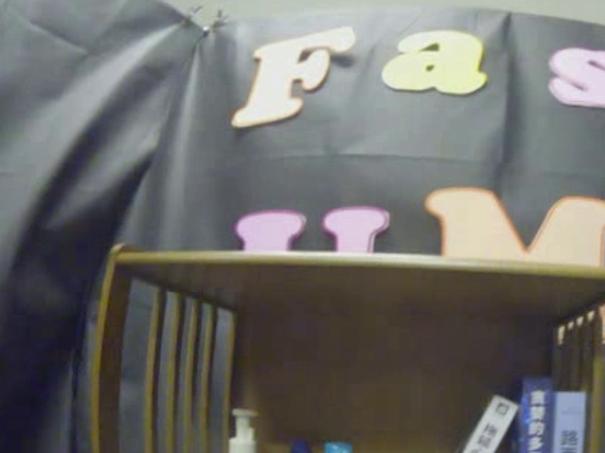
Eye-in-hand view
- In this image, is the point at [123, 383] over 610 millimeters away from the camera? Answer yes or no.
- yes
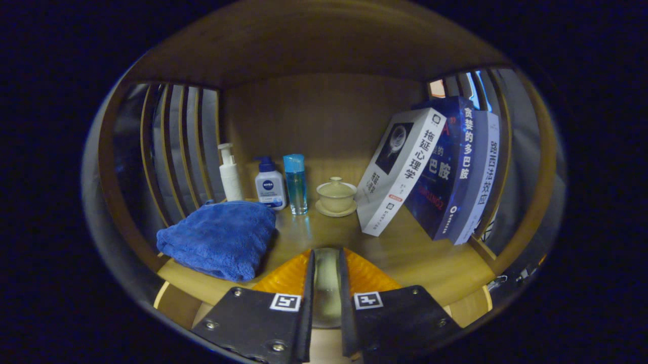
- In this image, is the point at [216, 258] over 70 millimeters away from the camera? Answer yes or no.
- yes
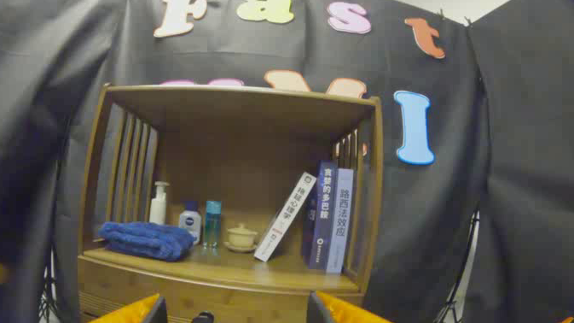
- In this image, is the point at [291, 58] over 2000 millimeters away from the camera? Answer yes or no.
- no
